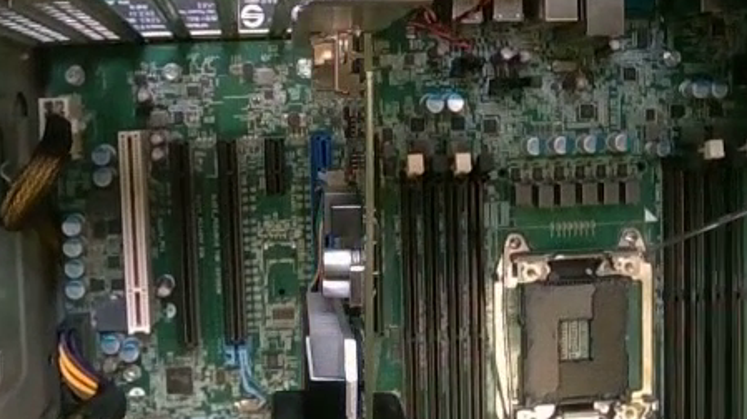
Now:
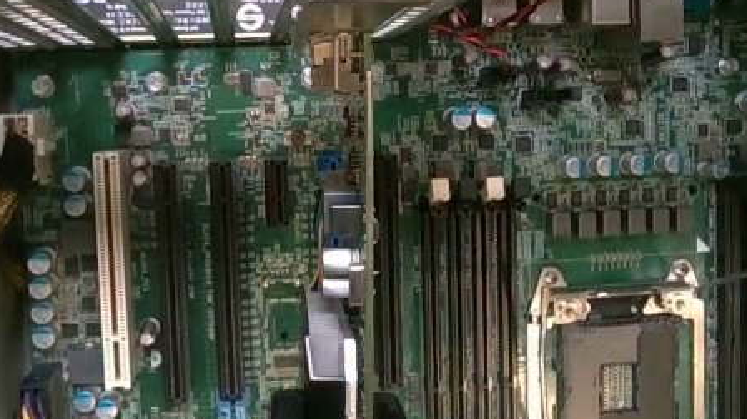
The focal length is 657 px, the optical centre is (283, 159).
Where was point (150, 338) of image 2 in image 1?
[166, 291]
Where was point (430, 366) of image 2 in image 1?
[408, 319]
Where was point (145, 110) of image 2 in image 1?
[162, 96]
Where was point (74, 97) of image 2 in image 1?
[101, 84]
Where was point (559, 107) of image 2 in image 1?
[522, 93]
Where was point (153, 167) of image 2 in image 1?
[169, 144]
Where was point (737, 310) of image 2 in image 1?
[681, 272]
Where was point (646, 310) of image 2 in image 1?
[599, 271]
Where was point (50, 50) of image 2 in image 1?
[82, 44]
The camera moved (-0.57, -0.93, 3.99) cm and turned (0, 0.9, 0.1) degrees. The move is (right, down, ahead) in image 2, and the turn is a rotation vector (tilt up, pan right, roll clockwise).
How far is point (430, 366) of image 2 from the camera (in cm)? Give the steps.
Match in image 1: (408, 319)
Lens distortion: small
With the camera's turn undone = (408, 319) rotated by (0, -0.9, -0.1) degrees = (398, 318)
Shift in y = 318 - 366 = -48 px
Pixels from centre = 318 - 159 = 159 px
Depth = (focal length * move down - pixels from centre * move ahead) / shift = (657 * (-0.93) - 159 * 3.99) / (-48) = (-611.01 - 634.41) / (-48) = -1245.42 / (-48) = 25.9 cm
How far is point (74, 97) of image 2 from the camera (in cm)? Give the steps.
Match in image 1: (101, 84)
Lens distortion: small
With the camera's turn undone = (101, 84) rotated by (0, -0.9, -0.1) degrees = (90, 84)
Shift in x = 90 - 74 = 16 px
Pixels from centre = 90 - 283 = -193 px
Depth = (focal length * move right - pixels from centre * move ahead) / shift = (657 * (-0.57) - (-193) * 3.99) / 16 = (-374.49 - (-770.07)) / 16 = 395.58 / 16 = 24.7 cm
